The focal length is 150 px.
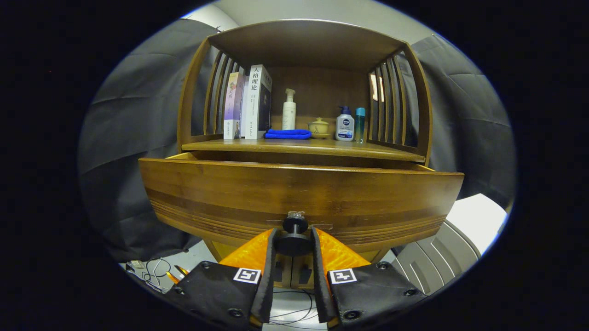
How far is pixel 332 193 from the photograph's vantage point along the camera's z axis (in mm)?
148

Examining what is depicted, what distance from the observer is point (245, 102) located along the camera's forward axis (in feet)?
1.226

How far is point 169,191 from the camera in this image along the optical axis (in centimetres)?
16.1

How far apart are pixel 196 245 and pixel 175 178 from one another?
37.44 inches

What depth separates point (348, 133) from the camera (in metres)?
0.460

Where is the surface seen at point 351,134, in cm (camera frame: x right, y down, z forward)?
(17.4, -14.0, 46.2)

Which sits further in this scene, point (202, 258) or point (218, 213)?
point (202, 258)

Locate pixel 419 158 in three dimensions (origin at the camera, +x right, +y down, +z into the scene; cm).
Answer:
(24.5, -3.1, 23.0)

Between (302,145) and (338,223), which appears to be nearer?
(338,223)

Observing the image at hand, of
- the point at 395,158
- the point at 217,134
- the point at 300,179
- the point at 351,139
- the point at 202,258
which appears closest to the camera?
the point at 300,179

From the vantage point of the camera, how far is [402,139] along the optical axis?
12.33 inches

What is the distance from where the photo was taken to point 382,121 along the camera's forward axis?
16.60 inches

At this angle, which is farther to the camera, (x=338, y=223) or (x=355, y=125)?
(x=355, y=125)

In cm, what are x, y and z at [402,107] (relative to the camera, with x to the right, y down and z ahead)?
(26.7, -18.8, 28.3)

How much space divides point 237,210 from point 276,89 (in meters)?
0.546

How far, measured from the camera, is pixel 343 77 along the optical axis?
478 millimetres

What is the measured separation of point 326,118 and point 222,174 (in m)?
0.493

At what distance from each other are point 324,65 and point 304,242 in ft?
2.140

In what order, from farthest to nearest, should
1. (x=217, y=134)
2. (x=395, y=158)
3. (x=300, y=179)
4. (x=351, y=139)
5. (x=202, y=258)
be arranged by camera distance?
(x=202, y=258), (x=351, y=139), (x=217, y=134), (x=395, y=158), (x=300, y=179)

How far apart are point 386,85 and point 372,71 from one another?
156 millimetres

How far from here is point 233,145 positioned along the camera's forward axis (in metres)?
0.252

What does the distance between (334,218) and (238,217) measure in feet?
0.360

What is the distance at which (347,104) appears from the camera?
1.690 feet
